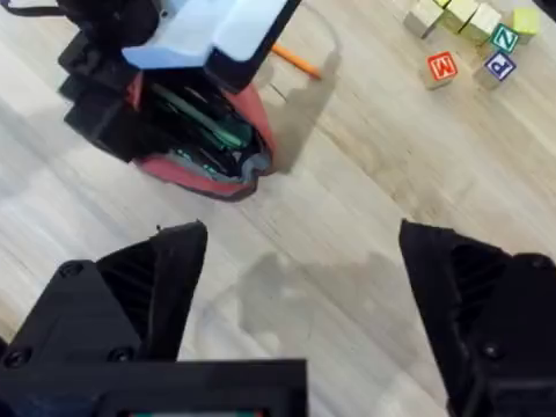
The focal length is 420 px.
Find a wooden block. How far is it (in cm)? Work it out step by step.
Location: (438, 73)
Edges: (421, 77), (454, 63)
Span in pixels = √((454 - 421)² + (77 - 63)²) = 36 px
Actual span ≈ 4.0 cm
Depth = focal length × actual span / span in pixels = 420 × 4.0 / 36 = 46.7 cm
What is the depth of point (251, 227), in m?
0.49
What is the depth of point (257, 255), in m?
0.48
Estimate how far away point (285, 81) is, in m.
0.51
